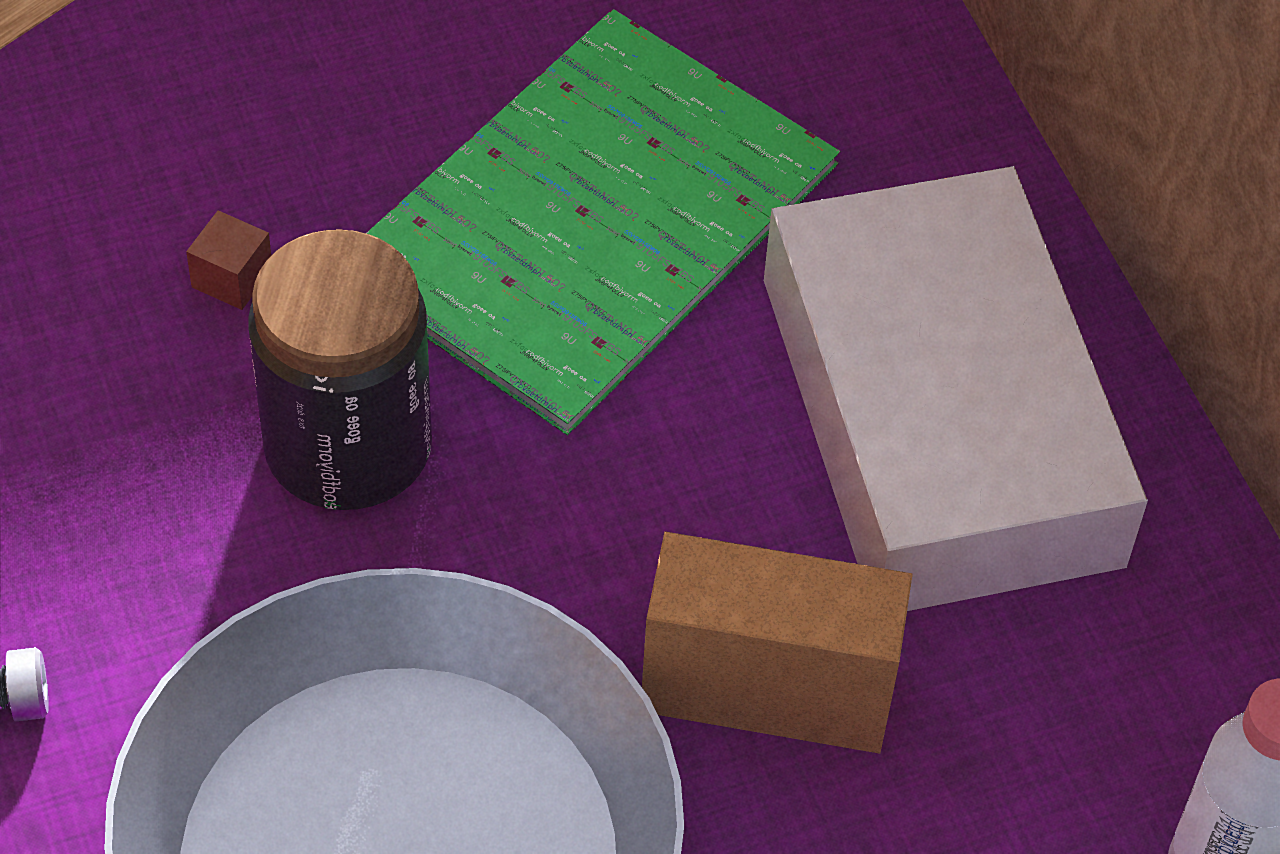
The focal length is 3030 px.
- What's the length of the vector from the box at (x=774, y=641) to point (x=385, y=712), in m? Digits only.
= 0.18
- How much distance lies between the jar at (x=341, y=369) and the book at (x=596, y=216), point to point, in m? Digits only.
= 0.22
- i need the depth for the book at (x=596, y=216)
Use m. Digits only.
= 1.48
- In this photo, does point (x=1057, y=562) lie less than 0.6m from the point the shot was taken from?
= No
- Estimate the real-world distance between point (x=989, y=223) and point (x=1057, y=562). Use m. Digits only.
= 0.17
